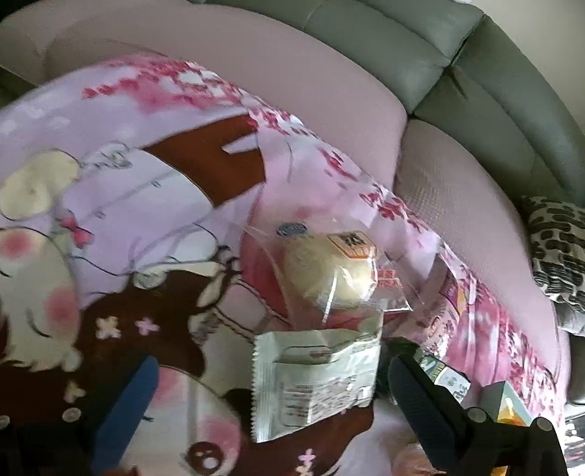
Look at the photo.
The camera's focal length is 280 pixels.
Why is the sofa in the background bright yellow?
It isn't yellow; it's pinkish-beige and grey-green.
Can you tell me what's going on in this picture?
Dark gripper fingers reach toward several packaged items, including a clear-wrapped round bun-like item, lying on a colourful patterned cloth over a sofa.
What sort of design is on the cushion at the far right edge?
It has a black-and-white pattern of repeating small shapes.
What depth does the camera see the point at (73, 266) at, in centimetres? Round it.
12 centimetres
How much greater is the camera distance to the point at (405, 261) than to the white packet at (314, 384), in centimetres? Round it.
13 centimetres
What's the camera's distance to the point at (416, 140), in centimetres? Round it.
59 centimetres
